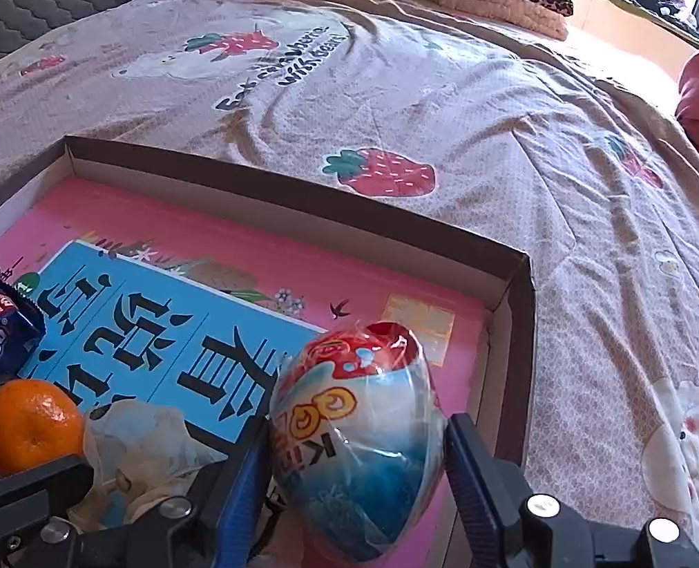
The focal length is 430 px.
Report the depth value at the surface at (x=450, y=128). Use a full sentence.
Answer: Measured from the camera, the surface at (x=450, y=128) is 32.5 cm away.
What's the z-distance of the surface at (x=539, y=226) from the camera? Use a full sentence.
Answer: From the lens, the surface at (x=539, y=226) is about 25.1 cm away.
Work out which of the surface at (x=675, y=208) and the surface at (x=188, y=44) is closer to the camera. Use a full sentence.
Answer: Between the surface at (x=675, y=208) and the surface at (x=188, y=44), the one closer to the camera is the surface at (x=675, y=208).
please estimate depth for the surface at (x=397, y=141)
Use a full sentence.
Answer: The camera sees the surface at (x=397, y=141) at a depth of 30.1 cm.
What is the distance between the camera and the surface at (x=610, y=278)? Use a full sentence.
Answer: The estimated depth of the surface at (x=610, y=278) from the camera is 22.9 cm.
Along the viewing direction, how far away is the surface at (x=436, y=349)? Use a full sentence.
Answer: The surface at (x=436, y=349) has a depth from the camera of 17.6 cm.
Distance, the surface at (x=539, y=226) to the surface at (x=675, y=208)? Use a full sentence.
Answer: The direct distance between the surface at (x=539, y=226) and the surface at (x=675, y=208) works out to 18.8 cm.
